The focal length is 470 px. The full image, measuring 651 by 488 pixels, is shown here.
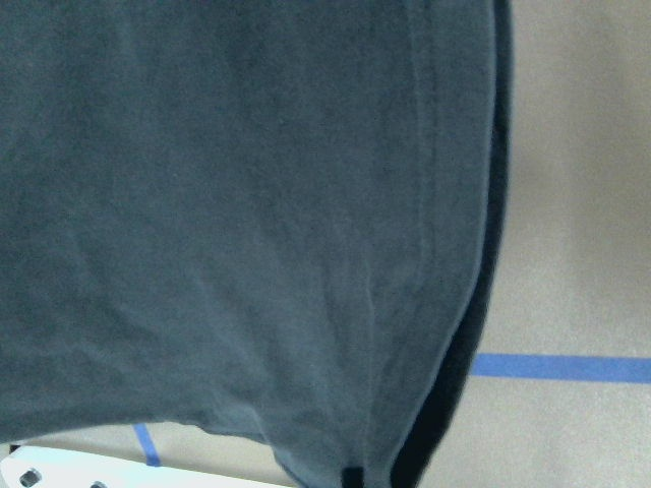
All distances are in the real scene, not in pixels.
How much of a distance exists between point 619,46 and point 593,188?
0.130ft

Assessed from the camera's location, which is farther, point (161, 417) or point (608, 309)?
point (161, 417)

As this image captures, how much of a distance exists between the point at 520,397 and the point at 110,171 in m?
0.18

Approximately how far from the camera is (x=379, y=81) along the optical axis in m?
0.13

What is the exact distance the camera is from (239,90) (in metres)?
0.15

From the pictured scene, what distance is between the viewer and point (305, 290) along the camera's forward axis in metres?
0.16

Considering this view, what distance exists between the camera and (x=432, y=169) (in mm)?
135

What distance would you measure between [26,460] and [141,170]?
10.20 inches

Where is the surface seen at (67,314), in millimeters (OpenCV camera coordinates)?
(-116, 32, 211)

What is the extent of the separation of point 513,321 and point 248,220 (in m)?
0.10

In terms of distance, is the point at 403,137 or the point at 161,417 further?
the point at 161,417

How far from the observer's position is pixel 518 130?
0.14 meters

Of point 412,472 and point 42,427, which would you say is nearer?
point 412,472

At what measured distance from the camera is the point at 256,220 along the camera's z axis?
0.16 metres

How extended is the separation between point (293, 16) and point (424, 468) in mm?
147

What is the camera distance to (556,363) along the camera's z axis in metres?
0.17

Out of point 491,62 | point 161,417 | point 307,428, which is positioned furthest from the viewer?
point 161,417

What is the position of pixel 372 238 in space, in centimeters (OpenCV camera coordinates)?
(1.4, -0.1, 14.2)

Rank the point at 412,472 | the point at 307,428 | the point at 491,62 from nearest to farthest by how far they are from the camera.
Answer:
the point at 491,62
the point at 412,472
the point at 307,428

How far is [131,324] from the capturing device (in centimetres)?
20.0

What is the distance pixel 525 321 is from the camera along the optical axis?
0.538ft

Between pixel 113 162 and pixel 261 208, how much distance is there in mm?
64

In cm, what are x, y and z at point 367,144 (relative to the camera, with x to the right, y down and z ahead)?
(1.2, -2.9, 13.9)
